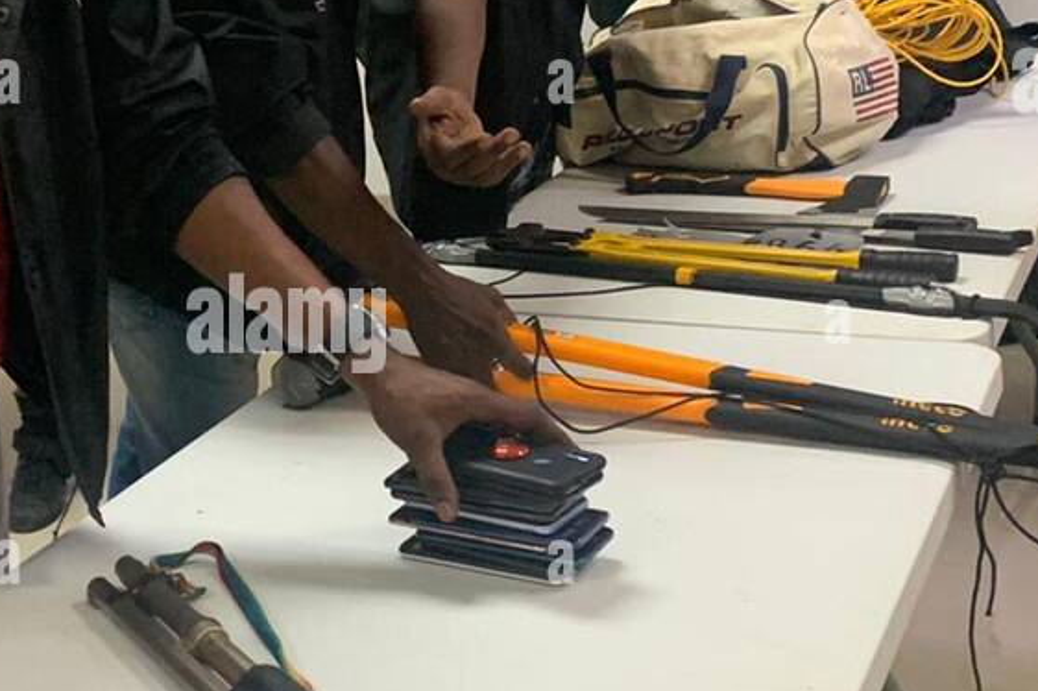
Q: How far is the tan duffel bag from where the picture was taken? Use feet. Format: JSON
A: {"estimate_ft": 9.7}
